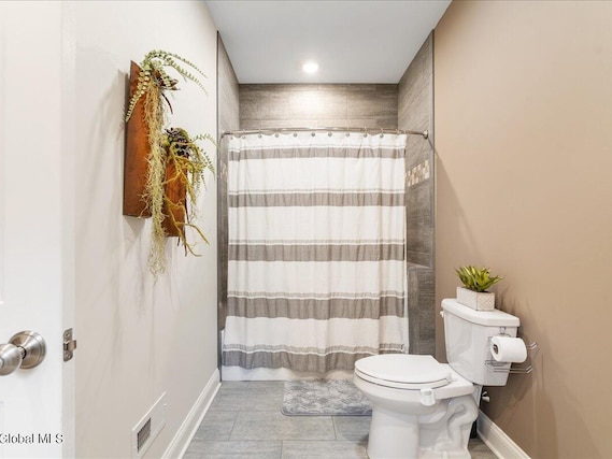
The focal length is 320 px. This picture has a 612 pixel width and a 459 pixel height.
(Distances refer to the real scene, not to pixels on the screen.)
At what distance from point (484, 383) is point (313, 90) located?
267 cm

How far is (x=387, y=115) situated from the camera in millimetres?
3050

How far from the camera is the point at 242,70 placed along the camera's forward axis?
109 inches

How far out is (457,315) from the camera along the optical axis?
161cm

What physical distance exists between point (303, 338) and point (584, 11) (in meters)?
2.21

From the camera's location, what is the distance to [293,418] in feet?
6.22

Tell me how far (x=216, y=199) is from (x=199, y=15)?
44.1 inches

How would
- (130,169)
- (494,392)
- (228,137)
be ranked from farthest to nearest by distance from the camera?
(228,137)
(494,392)
(130,169)

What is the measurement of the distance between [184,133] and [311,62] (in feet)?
6.07

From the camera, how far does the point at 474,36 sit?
5.91 feet

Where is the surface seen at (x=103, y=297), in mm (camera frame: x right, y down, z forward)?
(-616, 206, 945)

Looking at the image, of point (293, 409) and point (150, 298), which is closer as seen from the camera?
point (150, 298)

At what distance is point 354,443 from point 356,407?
12.7 inches

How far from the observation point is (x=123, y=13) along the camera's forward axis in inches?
41.4

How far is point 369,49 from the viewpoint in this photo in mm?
2521

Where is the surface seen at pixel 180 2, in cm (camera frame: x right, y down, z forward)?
(-63, -114, 157)

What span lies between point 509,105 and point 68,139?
1.74m

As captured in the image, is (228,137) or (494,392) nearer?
(494,392)

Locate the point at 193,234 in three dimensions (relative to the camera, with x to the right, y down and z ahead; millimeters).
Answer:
(-627, 30, 1729)

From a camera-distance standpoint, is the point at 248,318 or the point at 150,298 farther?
the point at 248,318

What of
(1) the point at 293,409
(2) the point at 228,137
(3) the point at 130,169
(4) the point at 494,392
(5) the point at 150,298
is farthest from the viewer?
(2) the point at 228,137

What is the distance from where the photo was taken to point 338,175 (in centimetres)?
230

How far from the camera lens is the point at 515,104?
1.47 meters
